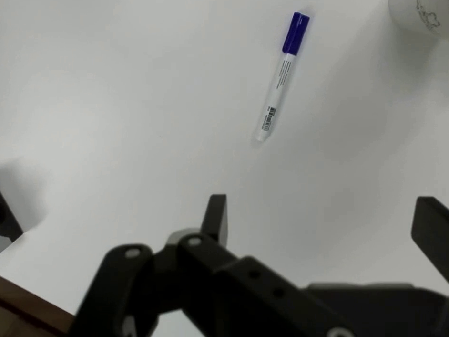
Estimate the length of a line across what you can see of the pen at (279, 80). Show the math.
True size ~ 13.4 cm
Opposite edges: (260, 141), (302, 14)
Size in pixels = sqrt((302 - 260)**2 + (141 - 14)**2) = 134 px
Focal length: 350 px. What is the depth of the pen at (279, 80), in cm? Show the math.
Depth = focal length * true size / size in pixels = 350 * 13.4 / 134 = 35.0 cm
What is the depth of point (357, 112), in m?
0.381
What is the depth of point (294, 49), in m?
0.343
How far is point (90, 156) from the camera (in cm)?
39.5
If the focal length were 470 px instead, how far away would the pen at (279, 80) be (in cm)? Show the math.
Depth = focal length * true size / size in pixels = 470 * 13.4 / 134 = 47.0 cm
